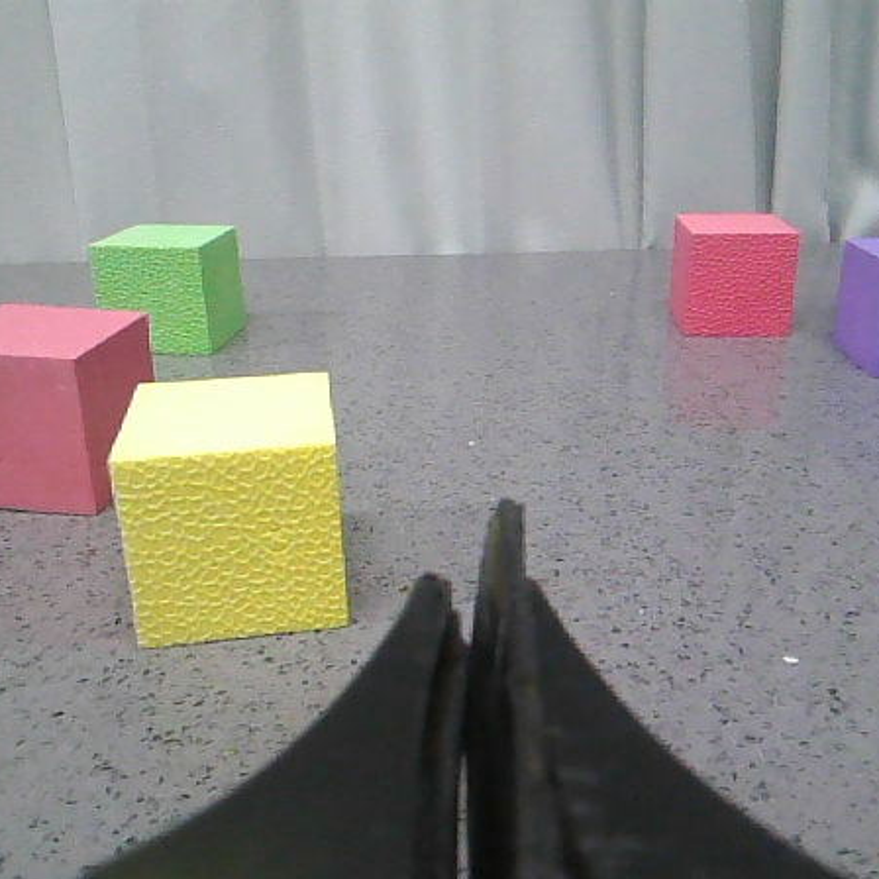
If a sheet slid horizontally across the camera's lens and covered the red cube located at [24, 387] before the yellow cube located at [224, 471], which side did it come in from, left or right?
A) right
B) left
B
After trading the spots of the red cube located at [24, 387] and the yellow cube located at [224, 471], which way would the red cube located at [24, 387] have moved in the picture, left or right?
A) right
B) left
A
